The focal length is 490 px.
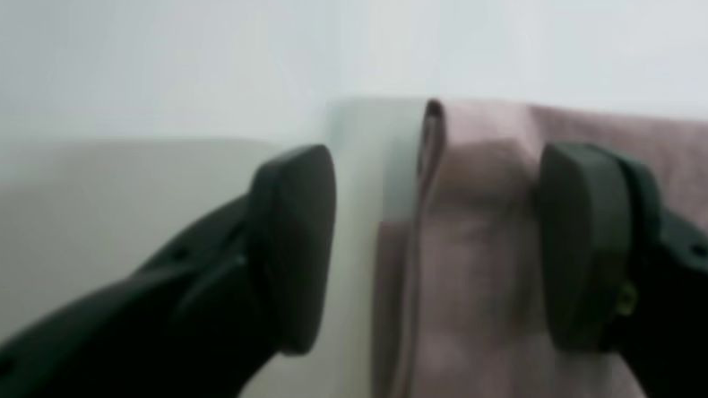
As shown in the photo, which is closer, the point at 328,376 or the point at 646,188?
the point at 646,188

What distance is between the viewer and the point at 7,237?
162mm

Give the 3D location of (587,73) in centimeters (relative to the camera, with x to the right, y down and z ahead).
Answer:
(6.4, -3.5, 12.5)

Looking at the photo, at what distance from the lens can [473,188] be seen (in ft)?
0.375

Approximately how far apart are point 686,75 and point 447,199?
76mm

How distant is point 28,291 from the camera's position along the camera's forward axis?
163 mm

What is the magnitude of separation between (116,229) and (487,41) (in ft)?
0.388

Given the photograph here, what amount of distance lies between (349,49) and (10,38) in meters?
0.096

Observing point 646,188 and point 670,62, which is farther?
point 670,62

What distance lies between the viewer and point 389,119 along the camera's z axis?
0.450 feet

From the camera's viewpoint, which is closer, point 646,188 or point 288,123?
point 646,188

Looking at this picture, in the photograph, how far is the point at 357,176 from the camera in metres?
0.141

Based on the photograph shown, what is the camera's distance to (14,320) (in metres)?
0.165

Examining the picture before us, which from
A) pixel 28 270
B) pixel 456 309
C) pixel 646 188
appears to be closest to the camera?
pixel 646 188

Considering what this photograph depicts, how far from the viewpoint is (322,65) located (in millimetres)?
139

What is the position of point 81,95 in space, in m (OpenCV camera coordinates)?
(-0.074, -0.029, 0.153)

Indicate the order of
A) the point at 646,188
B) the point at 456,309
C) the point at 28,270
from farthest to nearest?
1. the point at 28,270
2. the point at 456,309
3. the point at 646,188

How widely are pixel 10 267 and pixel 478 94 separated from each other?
0.476ft

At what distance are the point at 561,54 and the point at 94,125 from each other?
132mm

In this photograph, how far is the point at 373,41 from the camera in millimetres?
136

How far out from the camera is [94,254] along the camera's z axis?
157 mm

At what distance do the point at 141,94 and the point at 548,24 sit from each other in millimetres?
115

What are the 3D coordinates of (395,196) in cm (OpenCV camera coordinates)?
(1.2, -0.1, 13.9)
